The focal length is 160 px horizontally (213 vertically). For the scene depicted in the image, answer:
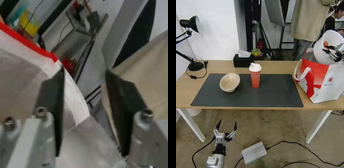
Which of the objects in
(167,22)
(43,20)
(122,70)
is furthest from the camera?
(167,22)

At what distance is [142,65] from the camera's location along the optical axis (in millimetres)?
825

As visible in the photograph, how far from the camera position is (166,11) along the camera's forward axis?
224.9 cm

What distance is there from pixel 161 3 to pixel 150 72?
5.976 feet

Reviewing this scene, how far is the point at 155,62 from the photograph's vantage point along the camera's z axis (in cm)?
79.9

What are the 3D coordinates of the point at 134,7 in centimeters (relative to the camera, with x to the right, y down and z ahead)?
(43.5, -50.2, 139.9)

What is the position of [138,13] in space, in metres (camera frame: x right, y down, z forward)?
(0.442, -0.437, 1.314)

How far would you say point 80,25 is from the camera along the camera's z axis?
6.181ft

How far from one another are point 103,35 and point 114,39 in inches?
39.86

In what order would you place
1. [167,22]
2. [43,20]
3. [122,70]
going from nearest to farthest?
[122,70], [43,20], [167,22]

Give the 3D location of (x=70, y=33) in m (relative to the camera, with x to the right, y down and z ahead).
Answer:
(-0.154, -0.414, 1.718)

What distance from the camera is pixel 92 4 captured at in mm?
2448

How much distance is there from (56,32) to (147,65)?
1.130 m

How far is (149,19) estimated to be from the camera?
141.2 cm

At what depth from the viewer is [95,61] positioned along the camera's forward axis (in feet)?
8.856

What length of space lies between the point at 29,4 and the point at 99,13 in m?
1.622

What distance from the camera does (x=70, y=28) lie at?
5.607 ft

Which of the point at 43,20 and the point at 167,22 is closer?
the point at 43,20

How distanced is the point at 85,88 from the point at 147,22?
1.559 meters

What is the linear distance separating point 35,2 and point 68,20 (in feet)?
2.023

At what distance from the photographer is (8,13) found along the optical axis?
2.880 feet
